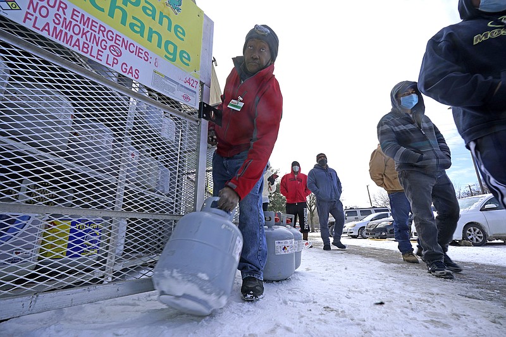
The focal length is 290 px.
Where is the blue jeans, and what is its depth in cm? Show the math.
Location: (245, 214)
Edge pixels: (229, 157), (262, 279)
Apparent size = √((262 - 229)² + (279 - 157)²) = 126 px
Actual size ≈ 70.1 cm
Distance from the camera = focal length × actual size / apparent size = 290 × 70.1 / 126 = 161.3 cm
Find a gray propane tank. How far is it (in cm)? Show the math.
Location: (200, 261)
Edge pixels: (181, 310), (219, 198)
Apparent size = √((219 - 181)² + (310 - 198)²) = 118 px
Actual size ≈ 45.9 cm
Distance from the camera = focal length × actual size / apparent size = 290 × 45.9 / 118 = 112.8 cm
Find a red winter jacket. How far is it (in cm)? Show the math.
Location: (249, 123)
Edge pixels: (241, 56), (241, 198)
Apparent size = 198 - 56 = 142 px
Actual size ≈ 81.9 cm
Distance from the camera = focal length × actual size / apparent size = 290 × 81.9 / 142 = 167.3 cm
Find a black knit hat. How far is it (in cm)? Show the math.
Location: (265, 37)
Edge pixels: (251, 30), (277, 47)
Apparent size = √((277 - 251)² + (47 - 30)²) = 31 px
Actual size ≈ 19.2 cm
Distance from the camera = focal length × actual size / apparent size = 290 × 19.2 / 31 = 179.6 cm
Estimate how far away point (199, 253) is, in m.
1.116
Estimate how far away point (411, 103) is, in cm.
249.6
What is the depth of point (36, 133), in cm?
124.3
